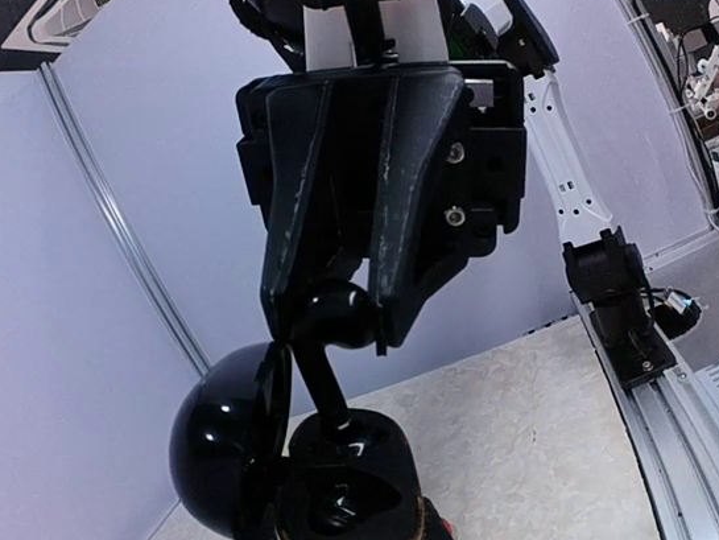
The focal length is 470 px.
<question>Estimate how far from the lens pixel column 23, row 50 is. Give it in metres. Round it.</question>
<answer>That's 1.57 metres.</answer>
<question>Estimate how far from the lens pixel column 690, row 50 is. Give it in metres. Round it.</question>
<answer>That's 0.54 metres.</answer>
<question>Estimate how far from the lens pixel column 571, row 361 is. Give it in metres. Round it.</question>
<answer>That's 0.56 metres.</answer>
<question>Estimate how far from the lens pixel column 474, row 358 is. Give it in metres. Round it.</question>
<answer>That's 0.71 metres.</answer>
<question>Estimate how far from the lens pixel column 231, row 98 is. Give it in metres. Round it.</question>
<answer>That's 0.77 metres.</answer>
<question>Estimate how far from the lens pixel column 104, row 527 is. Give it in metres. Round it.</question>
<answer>That's 0.60 metres.</answer>
